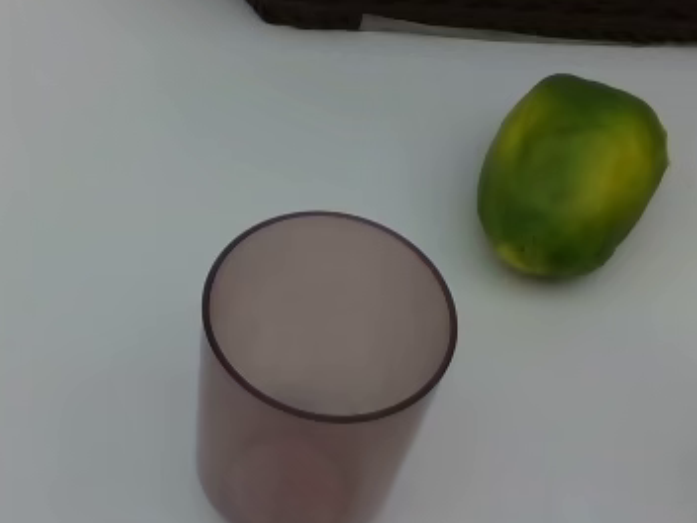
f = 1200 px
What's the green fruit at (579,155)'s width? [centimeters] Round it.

6

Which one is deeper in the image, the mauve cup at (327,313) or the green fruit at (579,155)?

green fruit

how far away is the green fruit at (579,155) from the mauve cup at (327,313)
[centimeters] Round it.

12

